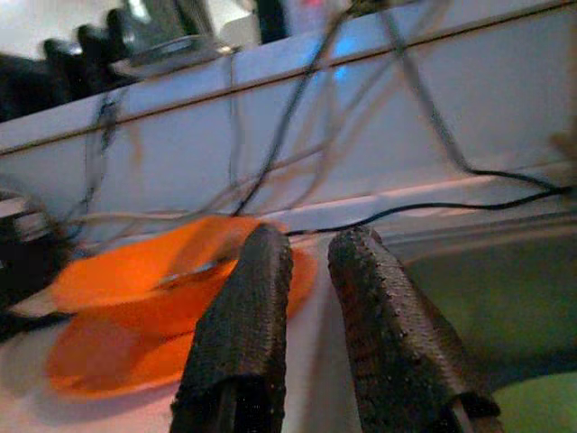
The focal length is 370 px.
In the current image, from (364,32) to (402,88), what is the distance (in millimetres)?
72

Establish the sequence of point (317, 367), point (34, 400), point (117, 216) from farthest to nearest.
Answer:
point (117, 216)
point (34, 400)
point (317, 367)

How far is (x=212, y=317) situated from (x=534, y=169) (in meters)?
0.44

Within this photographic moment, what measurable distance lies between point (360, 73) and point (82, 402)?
0.38m

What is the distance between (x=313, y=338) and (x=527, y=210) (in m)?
0.29

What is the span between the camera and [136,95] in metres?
0.45

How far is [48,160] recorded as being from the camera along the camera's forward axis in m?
0.52

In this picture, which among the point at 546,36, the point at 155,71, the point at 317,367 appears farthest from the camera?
the point at 155,71

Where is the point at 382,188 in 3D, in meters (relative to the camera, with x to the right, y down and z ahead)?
(0.118, -0.030, 0.448)

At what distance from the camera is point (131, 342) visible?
0.947ft

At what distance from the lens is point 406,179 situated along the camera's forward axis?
0.44 metres

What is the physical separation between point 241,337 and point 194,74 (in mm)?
427

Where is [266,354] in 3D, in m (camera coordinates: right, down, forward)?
(-0.004, 0.024, 0.060)

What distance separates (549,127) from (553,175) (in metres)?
0.05

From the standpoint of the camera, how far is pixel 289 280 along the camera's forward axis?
0.09 metres

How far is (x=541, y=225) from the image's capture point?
1.155 feet

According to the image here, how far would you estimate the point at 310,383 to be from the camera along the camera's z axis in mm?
206

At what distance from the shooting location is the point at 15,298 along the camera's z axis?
448 mm

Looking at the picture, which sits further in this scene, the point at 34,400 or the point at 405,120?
the point at 405,120

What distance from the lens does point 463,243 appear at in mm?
358

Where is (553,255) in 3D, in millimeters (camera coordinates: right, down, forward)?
(255, 41, 344)

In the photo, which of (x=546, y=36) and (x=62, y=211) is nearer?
(x=546, y=36)

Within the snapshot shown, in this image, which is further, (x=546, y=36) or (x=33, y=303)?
(x=33, y=303)
